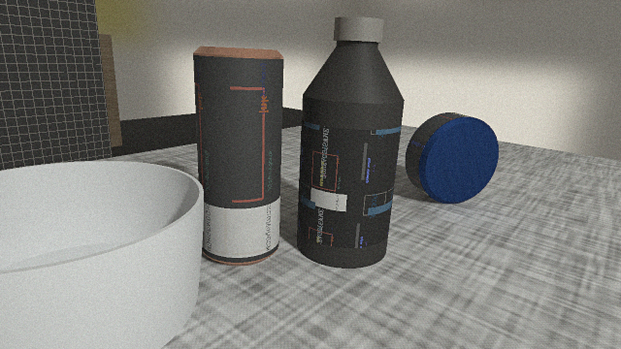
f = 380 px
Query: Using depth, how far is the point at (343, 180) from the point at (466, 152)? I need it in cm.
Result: 17.4
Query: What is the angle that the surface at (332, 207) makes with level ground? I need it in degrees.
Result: 90
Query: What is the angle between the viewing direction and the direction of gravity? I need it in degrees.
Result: 72
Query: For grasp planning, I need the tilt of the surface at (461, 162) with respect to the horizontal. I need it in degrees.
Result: 90
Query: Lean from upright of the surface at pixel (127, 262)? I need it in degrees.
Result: 2
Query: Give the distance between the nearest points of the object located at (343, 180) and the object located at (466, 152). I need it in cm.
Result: 7.8
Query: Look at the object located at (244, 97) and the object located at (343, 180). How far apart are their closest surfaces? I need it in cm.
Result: 1.3
